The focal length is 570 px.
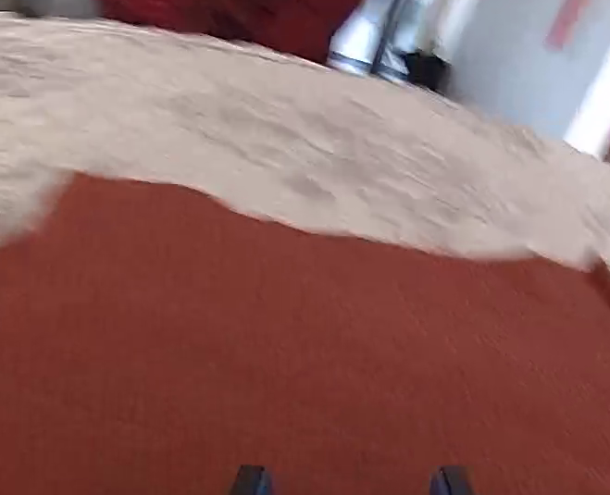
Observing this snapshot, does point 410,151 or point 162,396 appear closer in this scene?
point 162,396

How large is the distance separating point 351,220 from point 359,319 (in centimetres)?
8.7

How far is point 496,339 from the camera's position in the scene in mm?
231

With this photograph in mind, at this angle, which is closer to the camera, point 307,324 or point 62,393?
point 62,393

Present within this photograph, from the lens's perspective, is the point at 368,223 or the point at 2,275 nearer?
the point at 2,275

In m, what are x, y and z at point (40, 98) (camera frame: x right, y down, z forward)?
(-0.162, -0.095, 0.317)

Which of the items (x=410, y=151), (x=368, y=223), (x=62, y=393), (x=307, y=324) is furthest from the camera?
(x=410, y=151)

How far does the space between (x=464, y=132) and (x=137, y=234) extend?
33.6cm

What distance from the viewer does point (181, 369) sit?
16.7 cm

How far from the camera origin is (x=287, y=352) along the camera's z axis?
186 millimetres

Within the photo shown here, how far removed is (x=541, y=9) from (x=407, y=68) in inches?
34.62

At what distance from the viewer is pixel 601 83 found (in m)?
1.96

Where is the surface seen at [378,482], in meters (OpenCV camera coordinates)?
(0.021, 0.067, 0.152)

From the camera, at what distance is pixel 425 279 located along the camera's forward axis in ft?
0.83

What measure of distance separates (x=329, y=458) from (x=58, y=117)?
9.86 inches

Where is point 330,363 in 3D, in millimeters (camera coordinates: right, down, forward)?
(9, 39, 188)

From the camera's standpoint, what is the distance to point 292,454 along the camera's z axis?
152 millimetres

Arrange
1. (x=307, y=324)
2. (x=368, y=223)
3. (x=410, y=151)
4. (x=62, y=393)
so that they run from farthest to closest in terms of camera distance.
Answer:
(x=410, y=151), (x=368, y=223), (x=307, y=324), (x=62, y=393)

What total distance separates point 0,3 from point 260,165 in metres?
0.59

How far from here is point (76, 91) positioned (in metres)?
0.34

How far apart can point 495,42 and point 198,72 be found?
8.862 feet

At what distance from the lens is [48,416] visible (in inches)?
5.39

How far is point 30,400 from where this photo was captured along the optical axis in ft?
0.46
